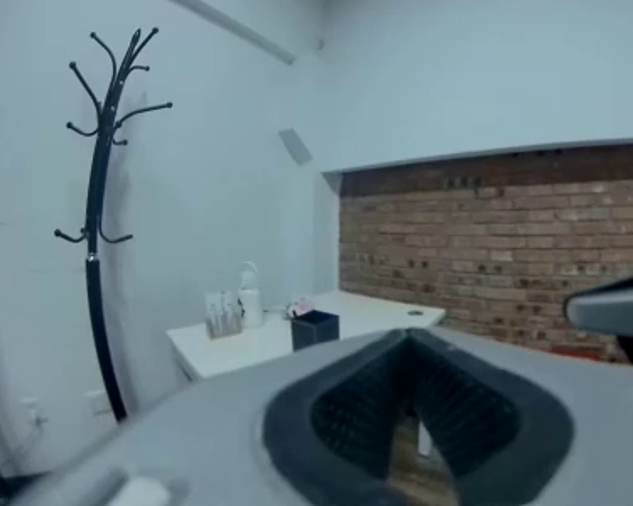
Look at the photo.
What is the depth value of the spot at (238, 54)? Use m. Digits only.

1.130

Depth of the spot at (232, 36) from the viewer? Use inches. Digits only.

42.5

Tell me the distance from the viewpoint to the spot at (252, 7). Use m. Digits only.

1.044

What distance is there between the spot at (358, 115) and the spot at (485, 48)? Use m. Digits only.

0.718

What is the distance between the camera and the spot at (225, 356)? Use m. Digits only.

0.686

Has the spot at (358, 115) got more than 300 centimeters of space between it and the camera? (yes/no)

no

